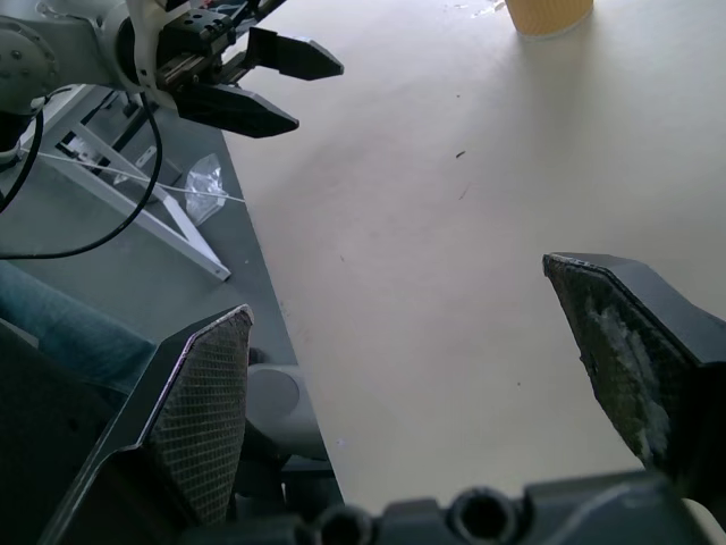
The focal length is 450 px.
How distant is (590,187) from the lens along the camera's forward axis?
251mm

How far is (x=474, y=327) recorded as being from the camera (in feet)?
0.754

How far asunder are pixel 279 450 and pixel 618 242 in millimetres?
342

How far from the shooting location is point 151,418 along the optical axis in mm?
63

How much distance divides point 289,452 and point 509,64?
0.390 m

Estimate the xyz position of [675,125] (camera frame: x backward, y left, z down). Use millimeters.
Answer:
(-252, -182, -84)

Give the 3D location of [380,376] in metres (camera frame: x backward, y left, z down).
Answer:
(-0.237, -0.012, 0.055)

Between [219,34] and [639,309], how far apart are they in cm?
28.1

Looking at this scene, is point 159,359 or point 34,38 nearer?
point 159,359

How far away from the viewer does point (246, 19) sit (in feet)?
1.080

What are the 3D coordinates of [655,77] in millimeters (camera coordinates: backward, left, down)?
(-277, -187, -122)

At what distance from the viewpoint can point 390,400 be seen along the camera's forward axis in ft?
0.744

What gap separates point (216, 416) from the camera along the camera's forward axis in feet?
0.260

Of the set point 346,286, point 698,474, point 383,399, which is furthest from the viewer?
point 346,286

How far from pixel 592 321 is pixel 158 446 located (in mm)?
76

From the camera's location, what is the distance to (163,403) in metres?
0.066

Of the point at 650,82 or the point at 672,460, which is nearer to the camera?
the point at 672,460

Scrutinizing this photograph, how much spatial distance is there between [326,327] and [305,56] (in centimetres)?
18.9

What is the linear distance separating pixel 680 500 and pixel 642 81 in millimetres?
311

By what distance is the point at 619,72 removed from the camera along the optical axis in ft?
0.954

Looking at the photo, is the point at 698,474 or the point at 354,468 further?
the point at 354,468

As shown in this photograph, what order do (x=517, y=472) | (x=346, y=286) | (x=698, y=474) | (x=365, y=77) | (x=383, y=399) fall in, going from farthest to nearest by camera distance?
(x=365, y=77), (x=346, y=286), (x=383, y=399), (x=517, y=472), (x=698, y=474)

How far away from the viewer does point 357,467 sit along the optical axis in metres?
0.215
